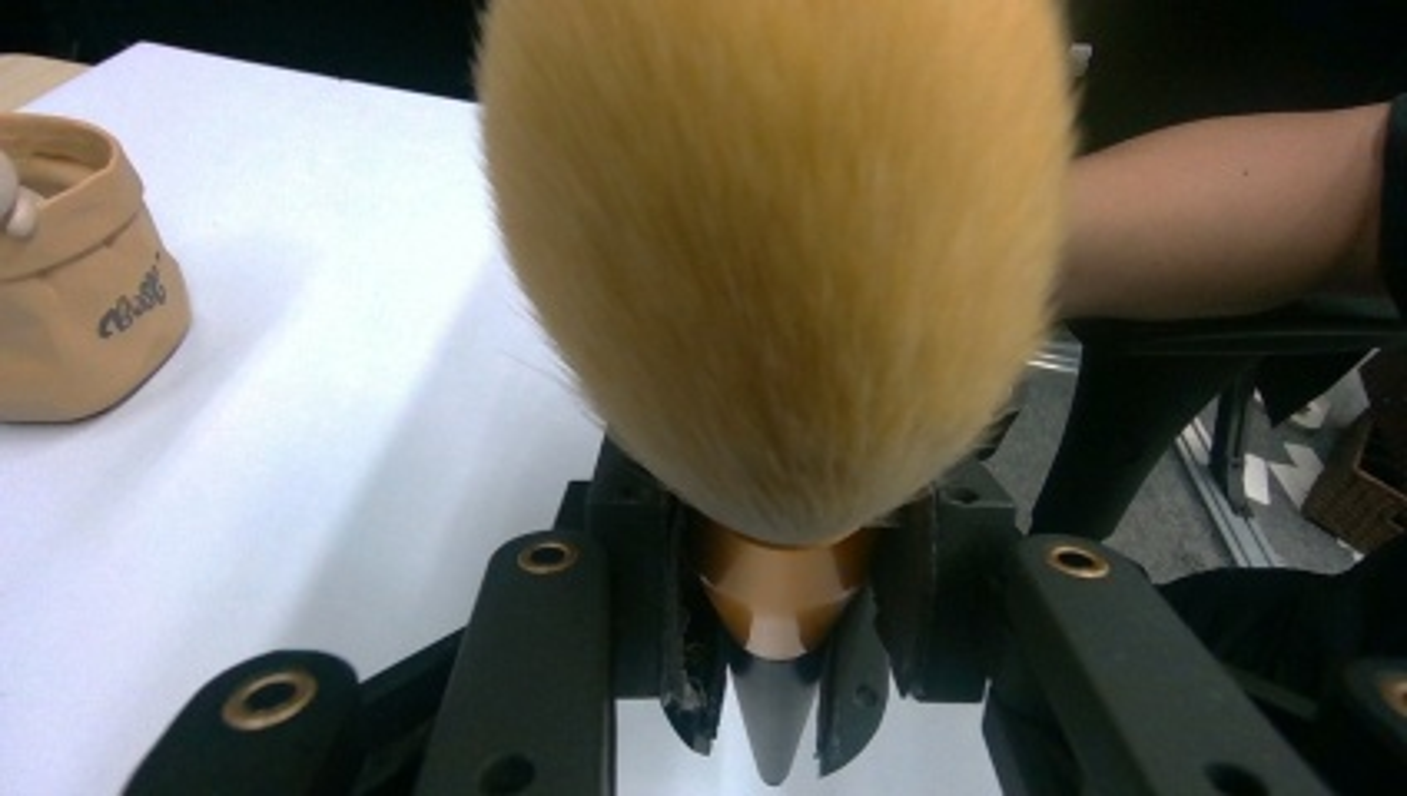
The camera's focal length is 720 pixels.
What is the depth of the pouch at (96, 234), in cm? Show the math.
Real size: about 10.1 cm
Opposite edges: (96, 127), (96, 412)
Size in pixels = 412 - 127 = 285 px
Distance from the camera = focal length * real size / size in pixels = 720 * 10.1 / 285 = 25.5 cm
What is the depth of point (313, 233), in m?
0.35
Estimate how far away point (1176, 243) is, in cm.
30.0
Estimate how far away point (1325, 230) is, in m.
0.29
